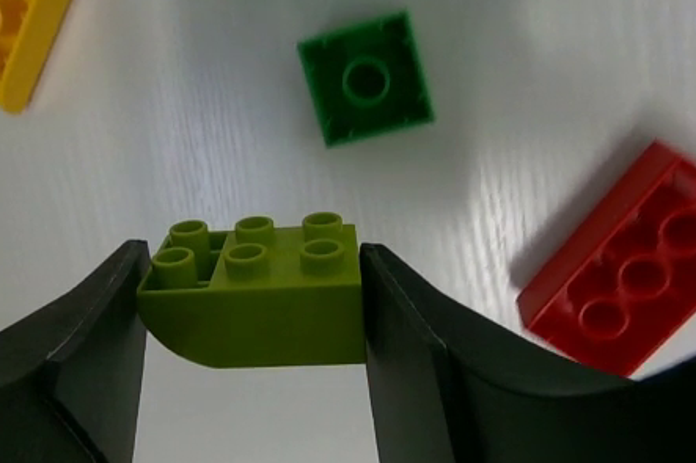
In the left-right direction, how far is the red lego near (671,231) from the fingers in m? Positive means right.
0.111
How far ahead of the fingertips, along the approach axis, is the red lego near (671,231) in m?
0.012
